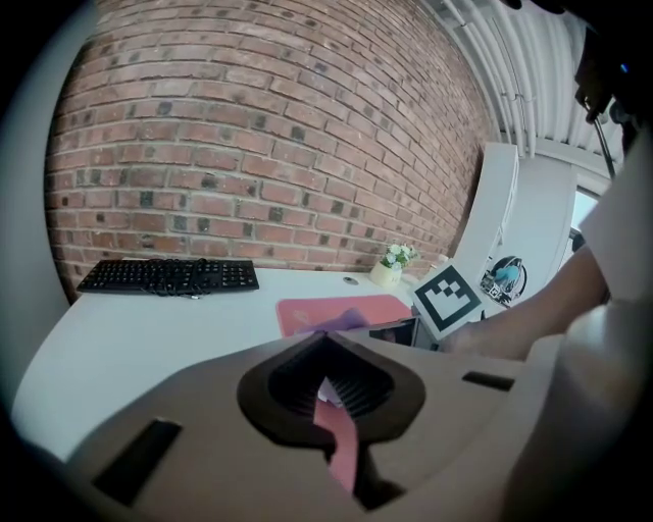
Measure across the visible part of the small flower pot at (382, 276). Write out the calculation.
Actual size ≈ 11.3 cm
Edges: (371, 271), (398, 281)
Size in pixels = √((398 - 371)² + (281 - 271)²) = 29 px
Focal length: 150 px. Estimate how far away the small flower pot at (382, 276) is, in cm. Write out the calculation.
Distance from the camera = focal length × actual size / size in pixels = 150 × 11.3 / 29 = 58.4 cm
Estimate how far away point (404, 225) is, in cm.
68.9
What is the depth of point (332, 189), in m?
0.460
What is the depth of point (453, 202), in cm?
83.9
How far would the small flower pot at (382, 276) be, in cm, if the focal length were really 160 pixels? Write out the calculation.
Distance from the camera = focal length × actual size / size in pixels = 160 × 11.3 / 29 = 62.3 cm
